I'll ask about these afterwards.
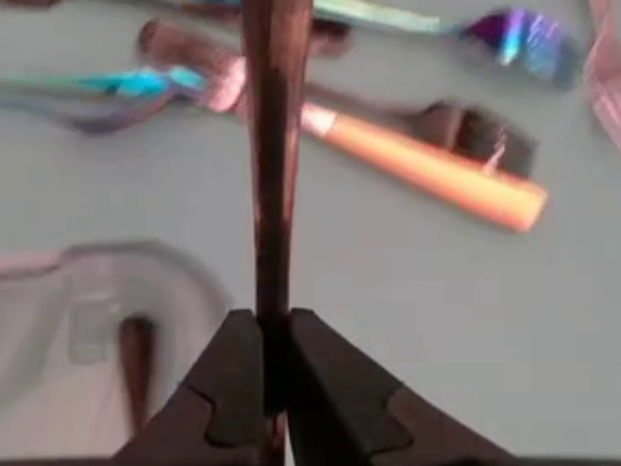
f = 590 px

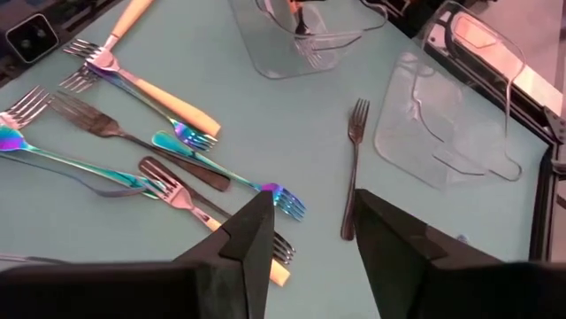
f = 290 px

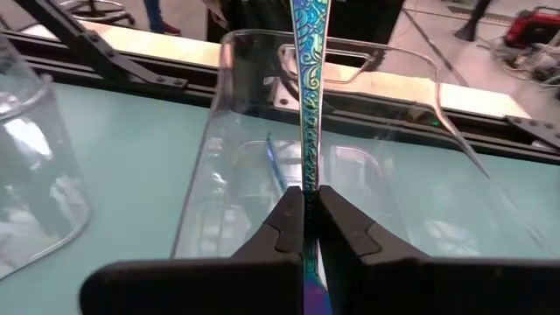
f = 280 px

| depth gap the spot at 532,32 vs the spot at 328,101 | 103.8 inches |
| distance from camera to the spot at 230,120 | 12.1 inches |
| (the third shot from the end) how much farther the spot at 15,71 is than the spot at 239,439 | 7.9 inches |
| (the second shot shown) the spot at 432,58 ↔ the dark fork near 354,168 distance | 11.9 inches |
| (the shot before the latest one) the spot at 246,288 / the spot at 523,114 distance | 27.5 inches |
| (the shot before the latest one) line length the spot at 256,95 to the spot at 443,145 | 12.8 inches |
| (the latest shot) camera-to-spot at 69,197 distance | 8.5 inches |
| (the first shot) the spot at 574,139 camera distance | 13.1 inches |
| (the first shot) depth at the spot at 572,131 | 13.1 inches |
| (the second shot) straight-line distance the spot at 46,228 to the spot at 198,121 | 7.3 inches |
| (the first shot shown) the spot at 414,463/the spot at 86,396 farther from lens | the spot at 86,396 |
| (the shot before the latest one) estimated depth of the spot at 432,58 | 21.3 inches |
